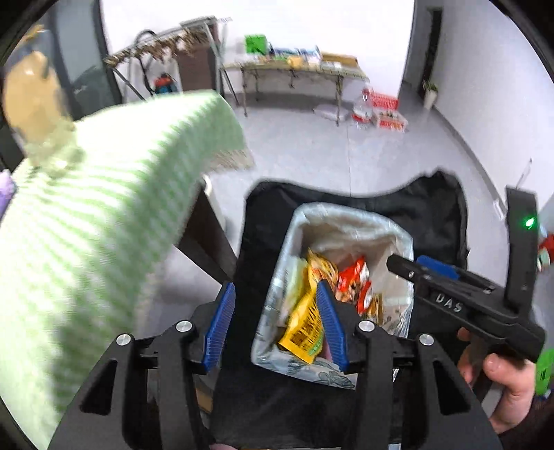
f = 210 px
What depth would a depth sensor at the camera report for pixel x=376, y=140? Roughly is fine. Answer: 1.5 metres
Distance from camera: which is greater, pixel x=203, y=70 or pixel x=305, y=213? Answer: pixel x=203, y=70
At what distance from the camera does pixel x=300, y=390 appear? Roughly is fine. Answer: 0.3 metres
More than 0.8 metres between the camera and pixel x=304, y=109? (Y/N) Answer: Y
Work out how far pixel x=241, y=77 is from the camera's viewpoint. Roughly is fine. Answer: 1.7 metres
Estimate depth: pixel x=312, y=79. Roughly is fine. Answer: 1.6 metres
